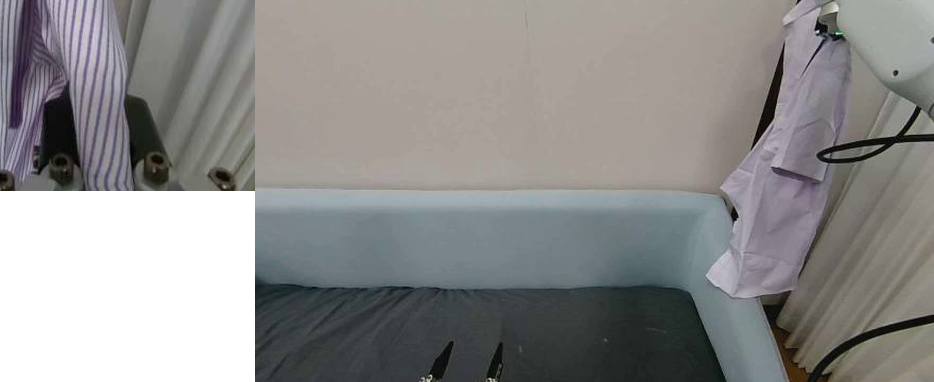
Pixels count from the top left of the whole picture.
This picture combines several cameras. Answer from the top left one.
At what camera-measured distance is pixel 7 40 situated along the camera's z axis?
121 millimetres

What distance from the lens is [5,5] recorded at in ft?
0.379

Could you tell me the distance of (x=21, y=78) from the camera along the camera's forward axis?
0.131m

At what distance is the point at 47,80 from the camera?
0.135m

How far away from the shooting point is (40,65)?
132mm

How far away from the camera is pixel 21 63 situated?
12.8 centimetres

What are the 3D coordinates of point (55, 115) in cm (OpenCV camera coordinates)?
(-2.8, 0.6, 11.4)

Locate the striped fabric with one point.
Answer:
(90,104)

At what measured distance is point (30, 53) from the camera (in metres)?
0.129

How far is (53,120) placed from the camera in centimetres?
11.1
